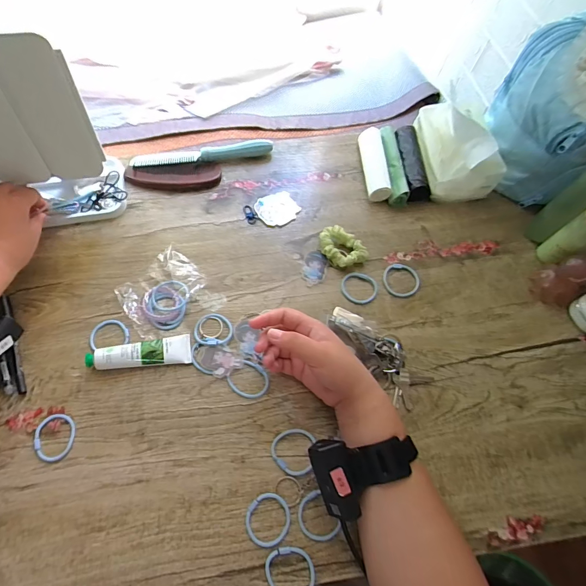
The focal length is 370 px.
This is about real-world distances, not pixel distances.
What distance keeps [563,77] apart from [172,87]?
2.404ft

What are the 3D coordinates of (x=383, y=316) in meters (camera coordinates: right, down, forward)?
(0.116, 0.031, 0.505)

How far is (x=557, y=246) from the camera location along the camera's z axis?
53.9cm

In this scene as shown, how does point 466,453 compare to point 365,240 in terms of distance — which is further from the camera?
point 365,240

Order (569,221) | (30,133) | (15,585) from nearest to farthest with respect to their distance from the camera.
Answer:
(15,585) < (30,133) < (569,221)

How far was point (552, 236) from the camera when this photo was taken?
0.555 m

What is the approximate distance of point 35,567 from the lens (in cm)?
33.3

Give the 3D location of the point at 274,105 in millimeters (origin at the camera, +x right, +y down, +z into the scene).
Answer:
(-53, -457, 913)

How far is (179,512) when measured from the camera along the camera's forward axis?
1.214 ft

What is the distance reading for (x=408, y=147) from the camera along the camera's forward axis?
604mm

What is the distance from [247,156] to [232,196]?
7.8 centimetres

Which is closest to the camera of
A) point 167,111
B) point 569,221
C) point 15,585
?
point 15,585

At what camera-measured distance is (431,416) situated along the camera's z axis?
1.487 ft

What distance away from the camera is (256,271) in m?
0.509

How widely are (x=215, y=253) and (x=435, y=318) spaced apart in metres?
0.312

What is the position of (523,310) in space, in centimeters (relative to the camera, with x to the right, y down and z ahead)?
(30.2, 2.4, 52.9)

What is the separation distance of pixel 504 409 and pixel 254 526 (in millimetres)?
318

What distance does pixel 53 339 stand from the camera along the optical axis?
0.433 meters

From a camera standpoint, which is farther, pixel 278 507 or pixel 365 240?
pixel 365 240

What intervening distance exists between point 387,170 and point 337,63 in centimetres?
60.8

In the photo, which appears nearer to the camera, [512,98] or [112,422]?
[112,422]

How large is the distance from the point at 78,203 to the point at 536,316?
65.4cm

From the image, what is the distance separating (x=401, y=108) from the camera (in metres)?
0.964
